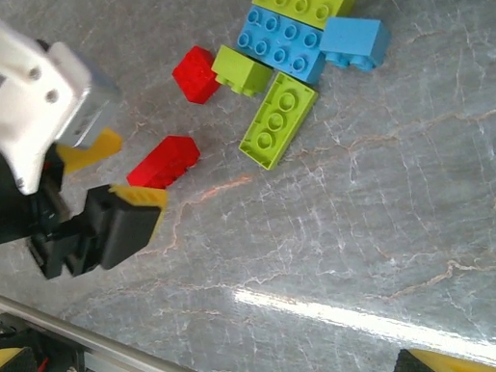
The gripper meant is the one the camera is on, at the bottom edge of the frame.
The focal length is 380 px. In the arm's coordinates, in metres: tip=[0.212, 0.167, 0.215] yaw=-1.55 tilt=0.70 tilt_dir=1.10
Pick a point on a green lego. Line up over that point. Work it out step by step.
Green lego: at (289, 101)
Going straight down, the gripper lands at: (390, 242)
Offset right in the image ≈ -0.071 m
Offset up in the image ≈ 0.097 m
Image right, in the arm's axes = (cos(yaw), sin(yaw)) = (cos(-1.55), sin(-1.55)) = (0.021, -1.000)
Image up, in the arm's axes = (-sin(yaw), cos(yaw)) = (1.000, 0.021)
Move = offset right × image right + offset up × image up = -0.071 × (0.021, -1.000) + 0.097 × (1.000, 0.021) = (0.096, 0.073) m
New position = tip + move = (0.212, 0.167) + (0.096, 0.073) = (0.308, 0.240) m
Length of the move = √(0.096² + 0.073²) = 0.121 m
Already lined up (within 0.02 m)? 0.121 ≥ 0.02, so no
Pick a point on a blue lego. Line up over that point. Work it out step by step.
Blue lego: at (280, 41)
Going straight down, the gripper lands at: (390, 242)
Offset right in the image ≈ -0.073 m
Offset up in the image ≈ 0.136 m
Image right, in the arm's axes = (cos(yaw), sin(yaw)) = (cos(-1.55), sin(-1.55)) = (0.021, -1.000)
Image up, in the arm's axes = (-sin(yaw), cos(yaw)) = (1.000, 0.021)
Move = offset right × image right + offset up × image up = -0.073 × (0.021, -1.000) + 0.136 × (1.000, 0.021) = (0.134, 0.076) m
New position = tip + move = (0.212, 0.167) + (0.134, 0.076) = (0.346, 0.243) m
Length of the move = √(0.134² + 0.076²) = 0.154 m
Already lined up (within 0.02 m)? 0.154 ≥ 0.02, so no
